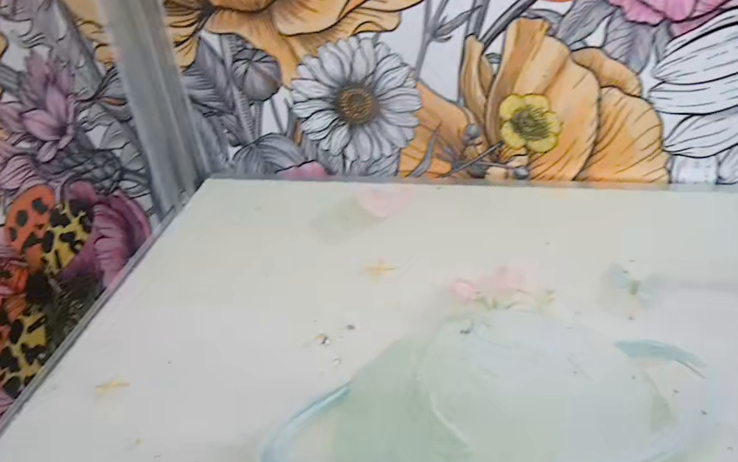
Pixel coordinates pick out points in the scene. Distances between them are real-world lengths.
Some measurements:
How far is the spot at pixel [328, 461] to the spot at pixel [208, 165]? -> Straight-line distance, the spot at pixel [328, 461] to the spot at pixel [208, 165]: 39 cm.
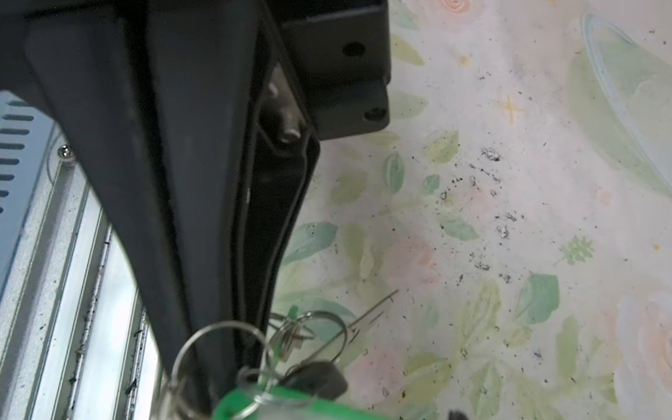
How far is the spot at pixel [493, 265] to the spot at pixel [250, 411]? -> Straight-line distance, the spot at pixel [493, 265] to the spot at pixel [250, 411]: 26 cm.
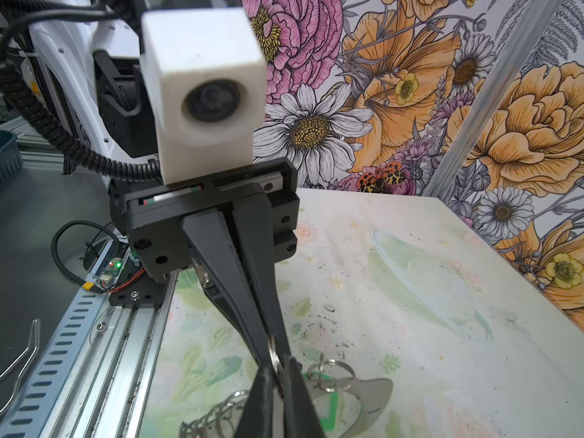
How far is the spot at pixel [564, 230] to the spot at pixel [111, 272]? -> Straight-line distance, the spot at pixel [564, 230] to the spot at pixel [111, 272]: 86 cm.
